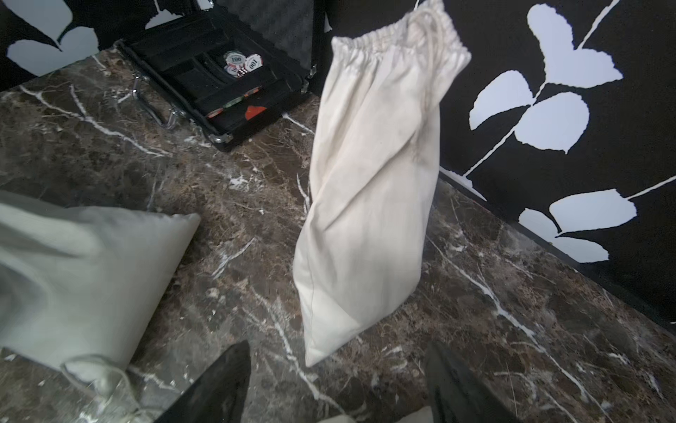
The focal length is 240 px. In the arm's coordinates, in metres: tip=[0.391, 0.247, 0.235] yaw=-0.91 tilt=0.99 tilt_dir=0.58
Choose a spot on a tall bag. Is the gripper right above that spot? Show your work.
Tall bag: pixel (365, 182)
Going straight down, the gripper lands at: (314, 360)
Gap right in the image ≈ 0.025 m
Gap up in the image ≈ 0.104 m
Image right, in the arm's axes = (cos(yaw), sin(yaw)) = (cos(-0.91), sin(-0.91)) = (0.614, -0.790)
Image up, in the arm's axes = (-sin(yaw), cos(yaw)) = (0.790, 0.614)
Move = gap right · image right + gap up · image up = 0.025 · (0.614, -0.790) + 0.104 · (0.790, 0.614) = (0.098, 0.044) m
New position = tip + move = (0.391, 0.247) + (0.098, 0.044) = (0.489, 0.291) m
Length of the move = √(0.098² + 0.044²) = 0.107 m
Lined up (within 0.02 m)? 0.107 ≥ 0.02, so no
